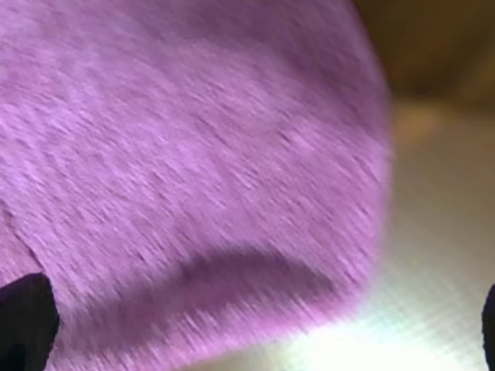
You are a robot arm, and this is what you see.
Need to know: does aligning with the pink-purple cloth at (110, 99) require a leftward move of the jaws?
yes

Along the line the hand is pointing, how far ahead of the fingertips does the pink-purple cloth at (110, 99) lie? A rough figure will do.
10 cm

